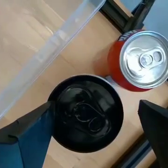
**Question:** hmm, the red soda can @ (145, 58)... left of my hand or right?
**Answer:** Going by the photo, right.

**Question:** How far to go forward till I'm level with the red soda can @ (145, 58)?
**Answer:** Estimated 4.3 cm.

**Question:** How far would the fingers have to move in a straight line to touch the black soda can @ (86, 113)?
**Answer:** It's 0.8 cm.

